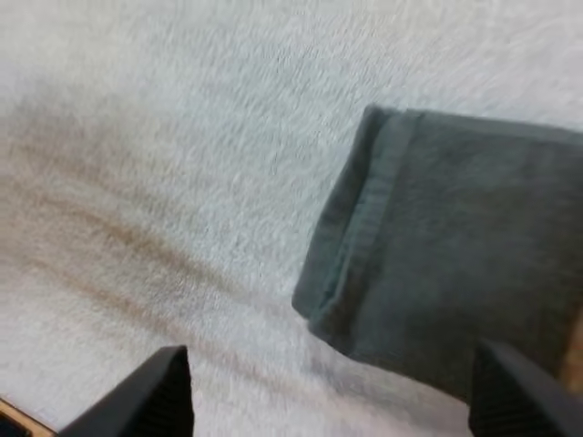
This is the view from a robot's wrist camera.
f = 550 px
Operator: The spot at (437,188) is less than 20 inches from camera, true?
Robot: Yes.
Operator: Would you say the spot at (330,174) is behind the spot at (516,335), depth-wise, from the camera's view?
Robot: Yes.
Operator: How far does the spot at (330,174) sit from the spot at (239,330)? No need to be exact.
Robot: As the crow flies, the spot at (239,330) to the spot at (330,174) is 5 inches.
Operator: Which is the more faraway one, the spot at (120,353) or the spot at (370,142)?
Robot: From the camera's viewpoint, the farther of the spot at (120,353) and the spot at (370,142) is the spot at (120,353).
